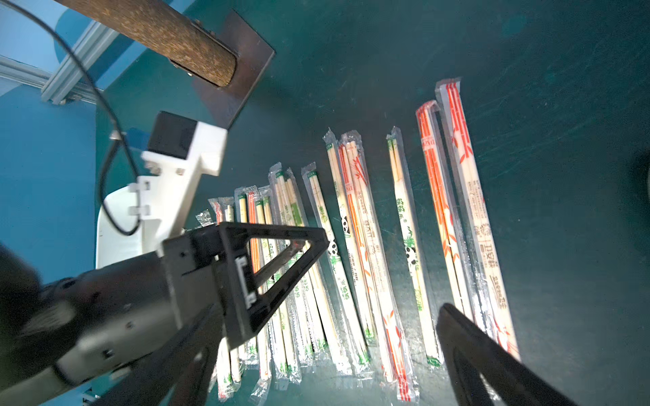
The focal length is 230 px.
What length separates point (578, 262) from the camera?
172mm

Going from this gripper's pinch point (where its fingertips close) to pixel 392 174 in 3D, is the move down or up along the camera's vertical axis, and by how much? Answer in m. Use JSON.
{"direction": "up", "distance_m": 0.069}

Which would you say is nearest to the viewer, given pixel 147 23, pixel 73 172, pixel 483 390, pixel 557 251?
pixel 483 390

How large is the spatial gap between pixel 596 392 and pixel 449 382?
0.310ft

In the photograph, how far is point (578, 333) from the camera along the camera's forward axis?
0.553 ft

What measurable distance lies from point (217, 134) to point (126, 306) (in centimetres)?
11.1

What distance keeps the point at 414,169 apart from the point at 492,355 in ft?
0.592

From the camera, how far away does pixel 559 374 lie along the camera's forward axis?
0.562 ft

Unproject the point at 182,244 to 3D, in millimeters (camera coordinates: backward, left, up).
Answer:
(-136, 85, -28)

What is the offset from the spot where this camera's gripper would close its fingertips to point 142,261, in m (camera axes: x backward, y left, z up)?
(-0.047, 0.114, 0.011)

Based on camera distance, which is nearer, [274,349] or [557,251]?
[557,251]

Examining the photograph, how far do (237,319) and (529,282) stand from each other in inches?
8.70

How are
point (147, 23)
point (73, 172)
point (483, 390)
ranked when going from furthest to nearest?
point (73, 172) > point (147, 23) > point (483, 390)

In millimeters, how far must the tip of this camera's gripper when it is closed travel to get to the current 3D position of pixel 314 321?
195

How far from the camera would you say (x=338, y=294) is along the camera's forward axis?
25.7cm

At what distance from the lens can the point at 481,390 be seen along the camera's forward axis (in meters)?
0.078

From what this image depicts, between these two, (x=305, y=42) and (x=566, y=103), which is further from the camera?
(x=305, y=42)

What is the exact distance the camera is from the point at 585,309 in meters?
0.168

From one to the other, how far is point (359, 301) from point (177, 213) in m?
0.191

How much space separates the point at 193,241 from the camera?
0.141m

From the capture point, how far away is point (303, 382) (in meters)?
0.269

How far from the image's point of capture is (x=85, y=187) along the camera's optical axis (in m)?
0.592

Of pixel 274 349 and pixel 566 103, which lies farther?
pixel 274 349

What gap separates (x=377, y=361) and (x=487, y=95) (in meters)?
0.261

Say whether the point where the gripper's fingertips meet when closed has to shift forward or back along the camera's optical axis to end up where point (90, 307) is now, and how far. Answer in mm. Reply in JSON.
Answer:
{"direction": "forward", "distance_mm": 31}

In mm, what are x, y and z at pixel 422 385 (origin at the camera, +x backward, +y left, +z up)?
(-212, -91, -166)

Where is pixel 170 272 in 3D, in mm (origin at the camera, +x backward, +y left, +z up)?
(-131, 88, -42)
